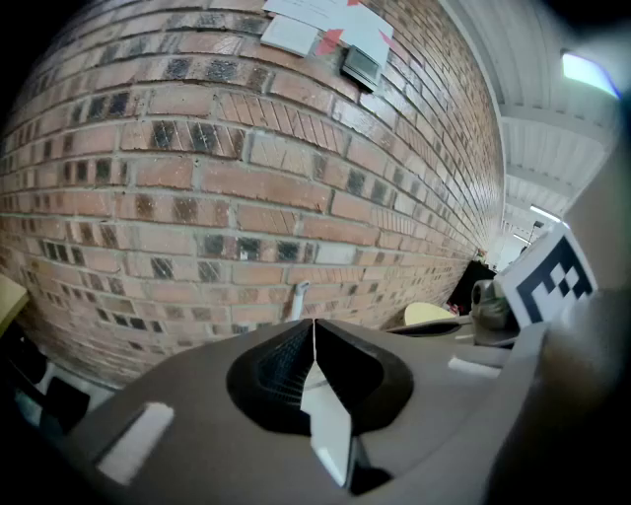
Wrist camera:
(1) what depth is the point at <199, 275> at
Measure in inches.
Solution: 10.0 in.
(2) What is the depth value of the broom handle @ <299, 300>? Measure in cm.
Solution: 36.4 cm.
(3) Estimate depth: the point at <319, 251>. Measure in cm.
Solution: 34.6 cm.
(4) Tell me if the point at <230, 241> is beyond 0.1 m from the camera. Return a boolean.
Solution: True
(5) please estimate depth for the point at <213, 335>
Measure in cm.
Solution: 32.2 cm.
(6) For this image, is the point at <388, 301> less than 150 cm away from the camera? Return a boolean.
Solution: True
